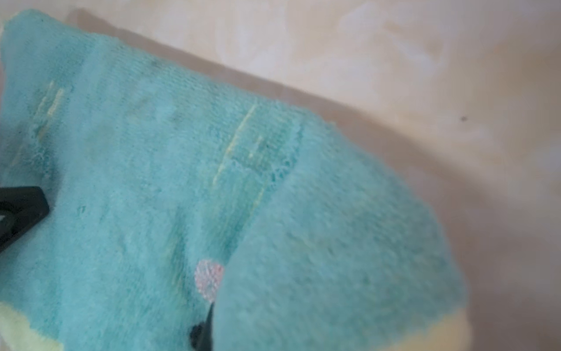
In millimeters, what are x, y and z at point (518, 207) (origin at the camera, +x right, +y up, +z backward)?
(56, -6, -81)

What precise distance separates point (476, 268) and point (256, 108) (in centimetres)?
7.1

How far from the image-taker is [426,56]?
0.090m

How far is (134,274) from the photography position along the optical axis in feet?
0.350

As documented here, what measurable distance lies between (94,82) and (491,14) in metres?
0.146

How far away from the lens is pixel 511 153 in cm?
8.2

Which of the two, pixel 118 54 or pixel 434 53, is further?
pixel 118 54

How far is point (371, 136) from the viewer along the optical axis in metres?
0.094

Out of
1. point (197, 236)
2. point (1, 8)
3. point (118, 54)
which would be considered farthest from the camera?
point (1, 8)

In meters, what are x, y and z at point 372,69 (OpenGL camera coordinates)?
(0.028, 0.031, -0.095)

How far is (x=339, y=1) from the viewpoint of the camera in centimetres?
10.1

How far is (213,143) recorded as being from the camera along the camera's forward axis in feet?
0.328

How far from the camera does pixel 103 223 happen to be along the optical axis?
0.114 metres

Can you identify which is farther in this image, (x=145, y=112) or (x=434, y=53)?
(x=145, y=112)

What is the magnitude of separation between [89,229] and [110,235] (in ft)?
0.042

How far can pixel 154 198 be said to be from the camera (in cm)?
10.6

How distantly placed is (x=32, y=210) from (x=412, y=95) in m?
0.156

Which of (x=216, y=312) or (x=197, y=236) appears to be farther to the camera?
(x=197, y=236)

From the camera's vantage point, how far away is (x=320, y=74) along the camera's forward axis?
0.331 ft

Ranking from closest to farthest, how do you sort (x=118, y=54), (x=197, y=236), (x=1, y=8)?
(x=197, y=236) → (x=118, y=54) → (x=1, y=8)

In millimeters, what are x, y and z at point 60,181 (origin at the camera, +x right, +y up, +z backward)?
(-104, -3, -127)

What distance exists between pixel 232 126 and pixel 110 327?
0.085m

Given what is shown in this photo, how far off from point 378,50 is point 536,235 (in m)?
0.059
